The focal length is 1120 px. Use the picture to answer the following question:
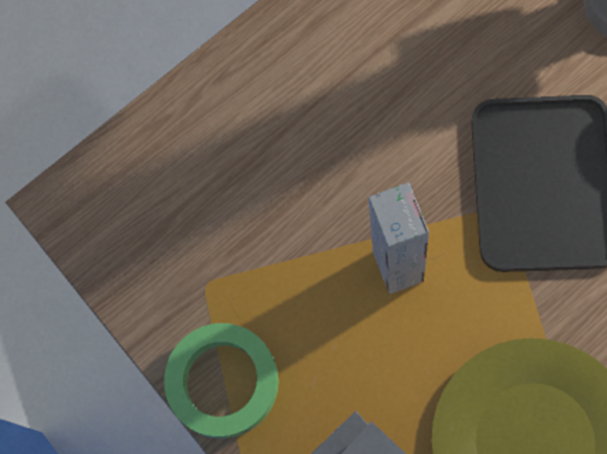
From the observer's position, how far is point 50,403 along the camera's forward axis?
6.695 ft

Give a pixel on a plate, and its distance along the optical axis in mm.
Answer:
(537, 443), 1110 mm

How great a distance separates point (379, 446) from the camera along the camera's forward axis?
3.303ft

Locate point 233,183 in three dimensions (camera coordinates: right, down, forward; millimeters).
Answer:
(-76, -47, 1214)

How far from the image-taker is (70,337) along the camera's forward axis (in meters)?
2.072

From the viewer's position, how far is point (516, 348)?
3.698ft

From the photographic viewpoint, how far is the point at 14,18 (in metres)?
2.263

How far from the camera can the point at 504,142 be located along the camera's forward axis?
1199 mm

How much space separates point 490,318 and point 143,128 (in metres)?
0.431

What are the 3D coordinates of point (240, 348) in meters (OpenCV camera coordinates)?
(-0.066, 0.126, 1.159)

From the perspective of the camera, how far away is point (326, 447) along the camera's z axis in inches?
41.73

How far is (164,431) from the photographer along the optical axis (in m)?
2.011
